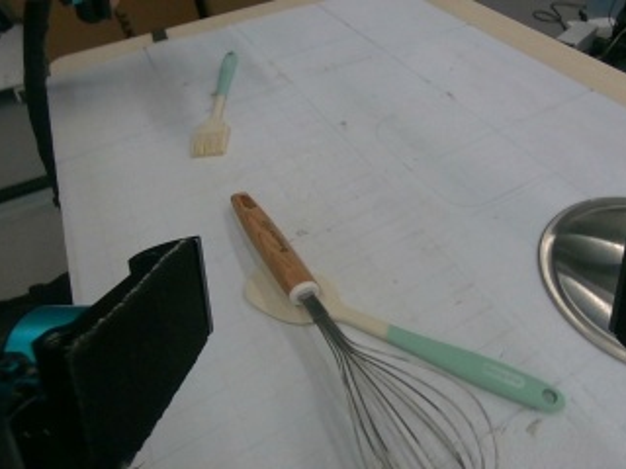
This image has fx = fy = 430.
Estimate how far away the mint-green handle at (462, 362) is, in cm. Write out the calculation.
Real size ≈ 10.4 cm
Opposite edges: (388, 331), (562, 406)
Size in pixels = √((562 - 388)² + (406 - 331)²) = 189 px
Depth = focal length · real size / size in pixels = 430 · 10.4 / 189 = 23.7 cm
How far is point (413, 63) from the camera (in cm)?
49.4
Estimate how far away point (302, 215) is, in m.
0.339
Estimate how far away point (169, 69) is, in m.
0.517
